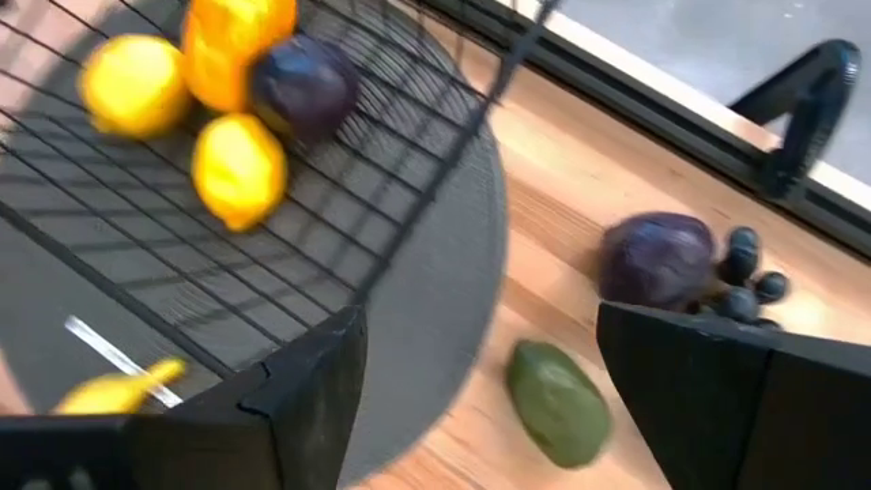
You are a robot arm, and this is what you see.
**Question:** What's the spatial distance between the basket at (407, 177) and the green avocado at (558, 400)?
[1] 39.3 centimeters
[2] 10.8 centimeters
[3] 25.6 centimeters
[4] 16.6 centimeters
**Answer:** 4

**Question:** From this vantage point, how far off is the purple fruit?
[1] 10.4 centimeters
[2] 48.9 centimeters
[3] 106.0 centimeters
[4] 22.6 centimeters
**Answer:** 4

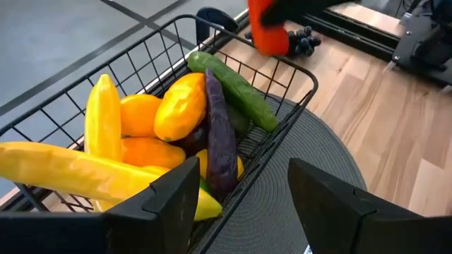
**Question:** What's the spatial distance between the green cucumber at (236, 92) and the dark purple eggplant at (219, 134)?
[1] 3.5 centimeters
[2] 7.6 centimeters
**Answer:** 2

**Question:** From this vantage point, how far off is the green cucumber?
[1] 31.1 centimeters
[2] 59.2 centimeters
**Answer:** 1

